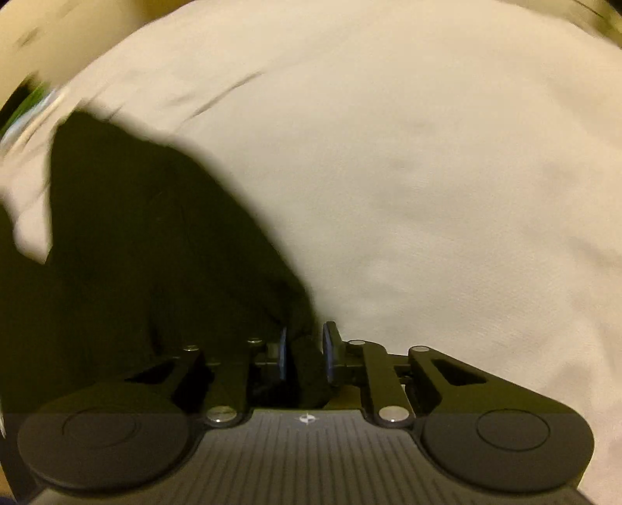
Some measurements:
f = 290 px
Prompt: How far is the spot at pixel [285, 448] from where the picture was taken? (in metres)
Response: That's 0.048 m.

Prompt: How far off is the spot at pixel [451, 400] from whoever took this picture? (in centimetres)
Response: It's 6.0 cm away.

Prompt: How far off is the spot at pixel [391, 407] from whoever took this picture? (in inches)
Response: The spot at pixel [391, 407] sits about 2.4 in away.

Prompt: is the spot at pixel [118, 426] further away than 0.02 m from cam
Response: Yes

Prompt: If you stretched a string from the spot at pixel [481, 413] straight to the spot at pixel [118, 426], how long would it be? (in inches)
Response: roughly 3.2 in

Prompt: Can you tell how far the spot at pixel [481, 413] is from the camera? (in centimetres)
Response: Around 5.3 cm.

